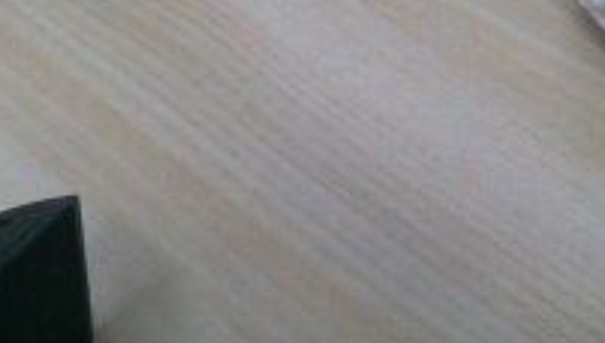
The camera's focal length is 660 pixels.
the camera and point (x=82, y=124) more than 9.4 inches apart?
no

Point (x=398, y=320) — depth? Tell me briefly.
The camera is separated from point (x=398, y=320) by 3.9 inches.

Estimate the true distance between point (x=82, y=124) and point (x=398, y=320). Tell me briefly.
As the crow flies, point (x=82, y=124) to point (x=398, y=320) is 2.5 inches.

